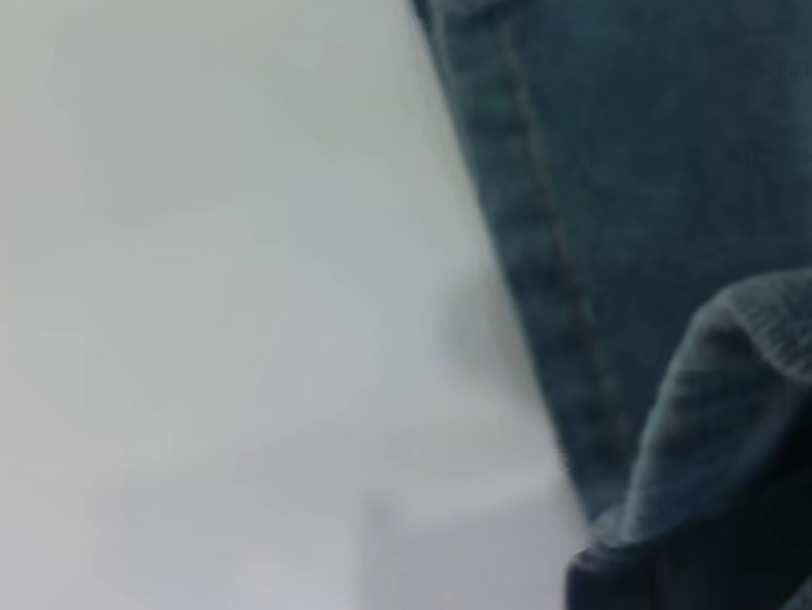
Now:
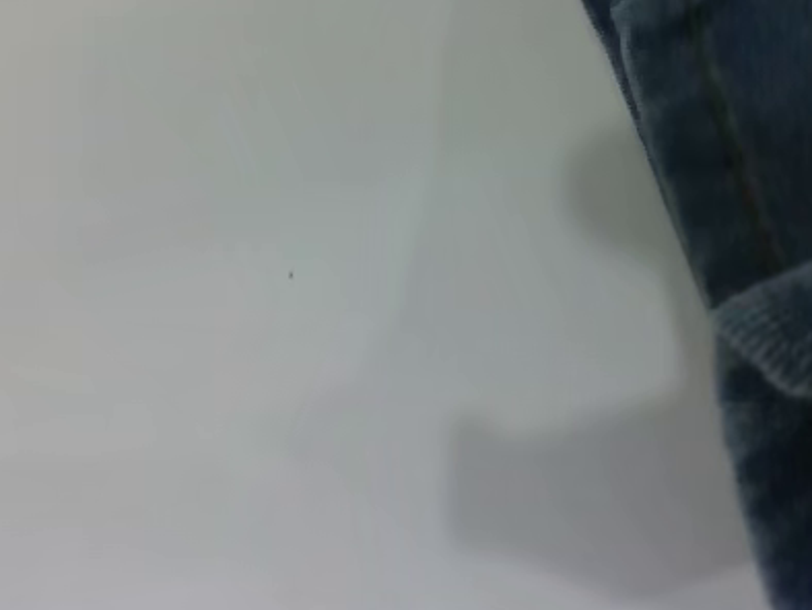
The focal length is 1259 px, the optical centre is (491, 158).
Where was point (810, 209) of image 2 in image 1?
[579, 169]
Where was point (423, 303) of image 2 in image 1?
[255, 239]
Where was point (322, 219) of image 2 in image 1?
[172, 165]
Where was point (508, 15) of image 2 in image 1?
[344, 3]
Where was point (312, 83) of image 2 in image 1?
[171, 50]
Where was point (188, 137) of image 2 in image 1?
[57, 90]
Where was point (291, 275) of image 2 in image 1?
[140, 211]
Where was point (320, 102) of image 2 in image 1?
[177, 66]
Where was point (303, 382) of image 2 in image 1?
[144, 303]
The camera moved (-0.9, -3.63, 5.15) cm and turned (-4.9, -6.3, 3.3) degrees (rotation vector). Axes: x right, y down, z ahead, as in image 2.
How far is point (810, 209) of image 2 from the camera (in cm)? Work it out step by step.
Match in image 1: (579, 169)
Lens distortion: small
With the camera's turn undone = (579, 169) rotated by (4.9, 6.3, -3.3) degrees = (718, 51)
Disparity in y = 51 - 209 = -158 px
Pixels from centre = 51 - 158 = -107 px
Depth = (focal length * move down - pixels from centre * move ahead) / disparity = (1259 * (-3.63) - (-107) * 5.15) / (-158) = (-4570.17 - (-551.05)) / (-158) = -4019.12 / (-158) = 25.4 cm
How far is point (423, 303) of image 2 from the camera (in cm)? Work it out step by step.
Match in image 1: (255, 239)
Lens distortion: small
With the camera's turn undone = (255, 239) rotated by (4.9, 6.3, -3.3) degrees = (398, 140)
Disparity in y = 140 - 303 = -163 px
Pixels from centre = 140 - 158 = -18 px
Depth = (focal length * move down - pixels from centre * move ahead) / disparity = (1259 * (-3.63) - (-18) * 5.15) / (-163) = (-4570.17 - (-92.7)) / (-163) = -4477.47 / (-163) = 27.5 cm
